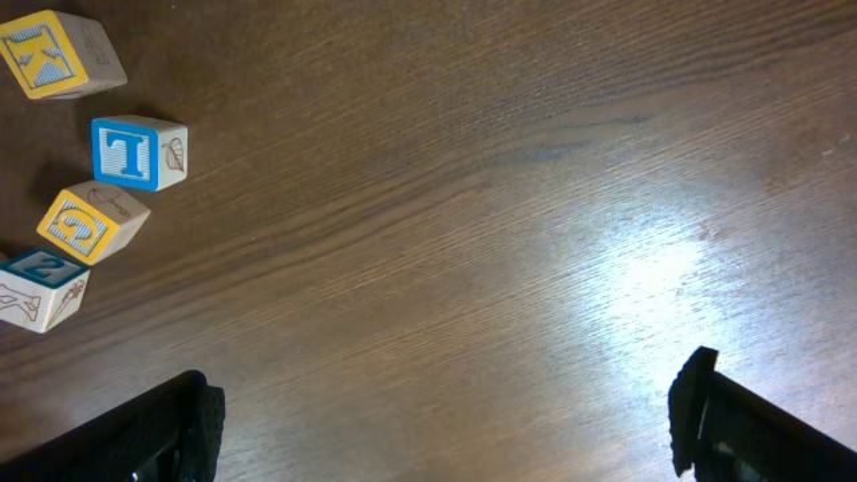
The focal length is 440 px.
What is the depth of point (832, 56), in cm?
24.1
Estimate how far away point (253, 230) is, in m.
0.256
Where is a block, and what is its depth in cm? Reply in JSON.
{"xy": [94, 220], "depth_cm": 21.9}
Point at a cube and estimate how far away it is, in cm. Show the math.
Position in the image: (43, 279)
Opposite edges: (26, 326), (51, 253)
Size in the image = sqrt((51 - 26)^2 + (326 - 253)^2) = 77 px
Real size: about 4.2 cm
Distance from the camera = focal length * real size / size in the image = 440 * 4.2 / 77 = 24.0 cm
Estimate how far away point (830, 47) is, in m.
0.239
